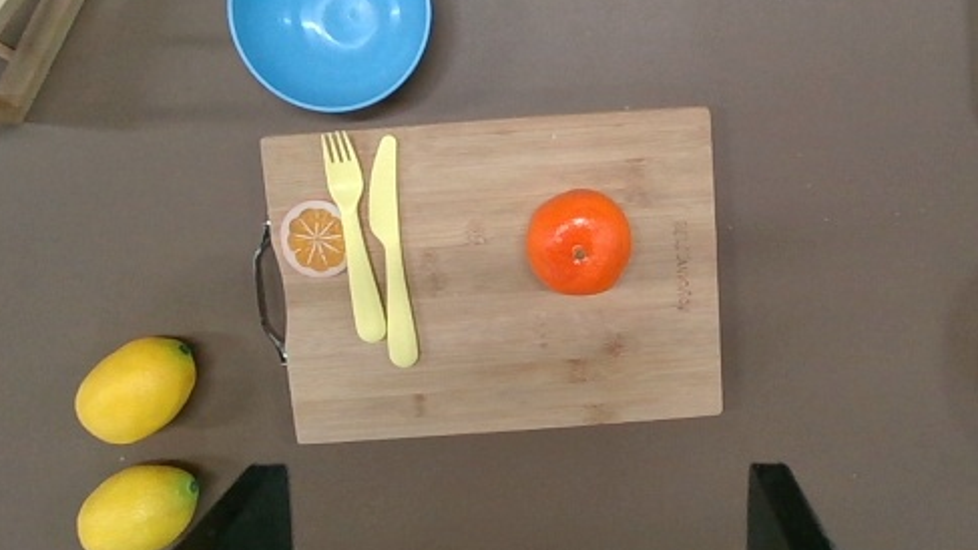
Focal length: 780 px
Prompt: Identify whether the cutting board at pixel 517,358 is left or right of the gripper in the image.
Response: Left.

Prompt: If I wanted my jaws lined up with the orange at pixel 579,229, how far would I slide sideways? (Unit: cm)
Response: 1.5 cm right.

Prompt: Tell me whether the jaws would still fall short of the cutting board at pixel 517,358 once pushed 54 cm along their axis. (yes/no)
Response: No.

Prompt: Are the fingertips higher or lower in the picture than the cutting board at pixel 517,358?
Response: Lower.

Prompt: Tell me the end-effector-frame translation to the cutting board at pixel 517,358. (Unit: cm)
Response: 3.1 cm left, 10.4 cm down and 41.7 cm forward.

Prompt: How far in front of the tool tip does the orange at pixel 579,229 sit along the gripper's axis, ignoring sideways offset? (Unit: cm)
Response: Approximately 35.9 cm.

